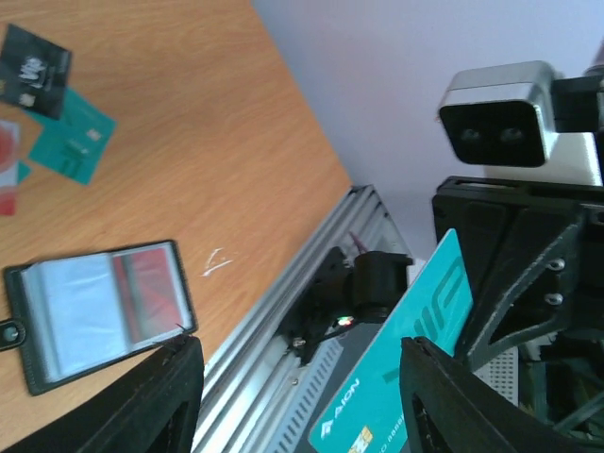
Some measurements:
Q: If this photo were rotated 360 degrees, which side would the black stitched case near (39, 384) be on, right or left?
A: left
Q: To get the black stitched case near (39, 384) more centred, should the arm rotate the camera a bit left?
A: yes
